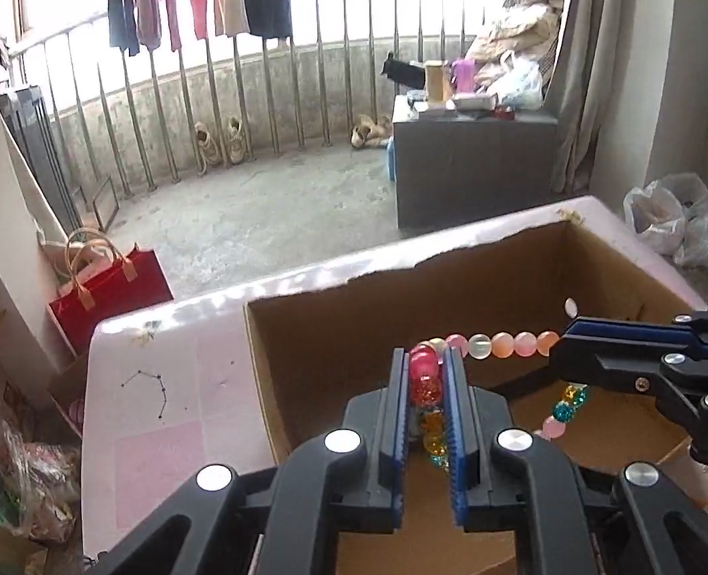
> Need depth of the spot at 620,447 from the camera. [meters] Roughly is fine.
0.27
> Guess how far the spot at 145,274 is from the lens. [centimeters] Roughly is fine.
105
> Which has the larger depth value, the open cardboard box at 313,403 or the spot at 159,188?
spot at 159,188
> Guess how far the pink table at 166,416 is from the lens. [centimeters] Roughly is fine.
35
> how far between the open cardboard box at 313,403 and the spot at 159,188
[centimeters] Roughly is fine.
203
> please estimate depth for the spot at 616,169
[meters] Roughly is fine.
1.35
